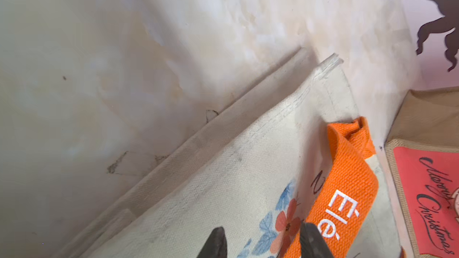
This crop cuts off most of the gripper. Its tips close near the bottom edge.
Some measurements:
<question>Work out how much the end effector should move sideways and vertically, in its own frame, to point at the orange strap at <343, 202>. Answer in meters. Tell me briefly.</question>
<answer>You'd move 0.062m to the right and 0.056m down.</answer>
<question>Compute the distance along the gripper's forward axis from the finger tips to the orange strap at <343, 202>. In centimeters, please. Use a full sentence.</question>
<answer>Projected onto the approach axis, the distance from the fingertips to the orange strap at <343, 202> comes to 6.9cm.</answer>
